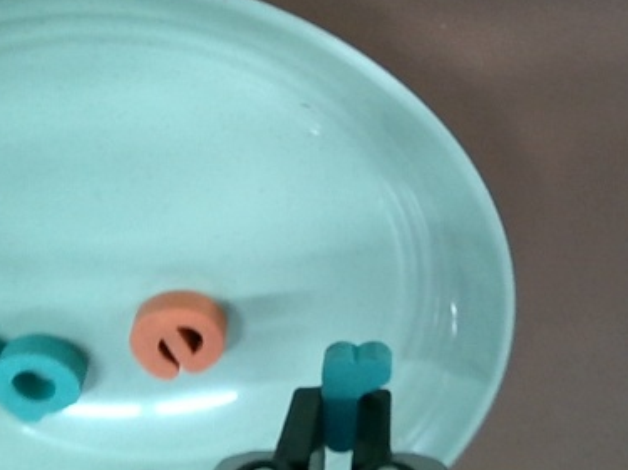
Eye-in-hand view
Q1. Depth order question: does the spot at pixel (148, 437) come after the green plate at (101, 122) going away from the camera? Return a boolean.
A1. true

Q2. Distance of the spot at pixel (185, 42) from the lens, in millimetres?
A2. ~147 mm

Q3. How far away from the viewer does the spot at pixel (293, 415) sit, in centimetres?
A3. ~14.8 cm

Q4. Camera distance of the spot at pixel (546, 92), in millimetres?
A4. ~161 mm

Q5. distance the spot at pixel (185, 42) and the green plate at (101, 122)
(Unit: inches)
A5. ~1.2 in

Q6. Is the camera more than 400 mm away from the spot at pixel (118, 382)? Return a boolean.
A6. false

